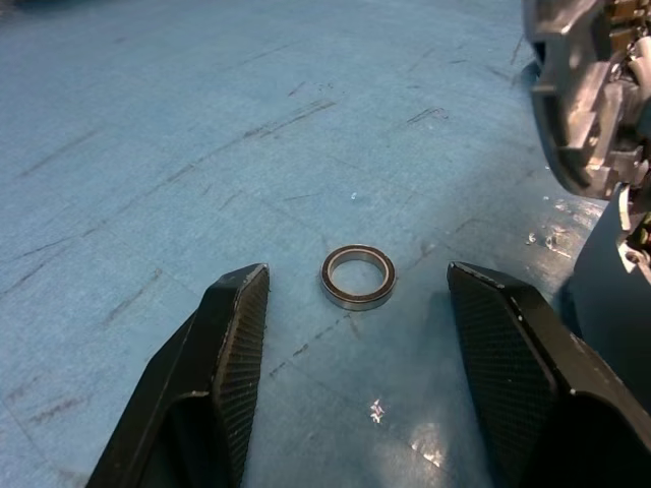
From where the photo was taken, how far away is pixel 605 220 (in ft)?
0.265

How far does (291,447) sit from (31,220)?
11.7cm

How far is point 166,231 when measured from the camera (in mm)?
127

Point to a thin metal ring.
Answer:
[359,278]

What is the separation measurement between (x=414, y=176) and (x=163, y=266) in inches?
3.48

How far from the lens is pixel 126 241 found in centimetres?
12.5

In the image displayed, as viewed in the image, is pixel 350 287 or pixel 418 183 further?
pixel 418 183

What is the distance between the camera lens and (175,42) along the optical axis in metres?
0.238

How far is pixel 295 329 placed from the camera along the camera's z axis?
101 millimetres

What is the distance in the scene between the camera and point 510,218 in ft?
0.414

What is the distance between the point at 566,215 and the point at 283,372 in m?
0.100

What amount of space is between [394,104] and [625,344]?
5.41 inches

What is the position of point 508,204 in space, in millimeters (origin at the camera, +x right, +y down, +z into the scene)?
(59, -13, 131)

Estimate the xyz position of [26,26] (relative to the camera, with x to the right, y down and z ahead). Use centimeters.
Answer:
(-19.8, -14.4, 26.2)

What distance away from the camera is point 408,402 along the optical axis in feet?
0.287

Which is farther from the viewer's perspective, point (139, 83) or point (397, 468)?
point (139, 83)

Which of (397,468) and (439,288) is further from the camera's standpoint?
(439,288)

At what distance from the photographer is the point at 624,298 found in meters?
0.070
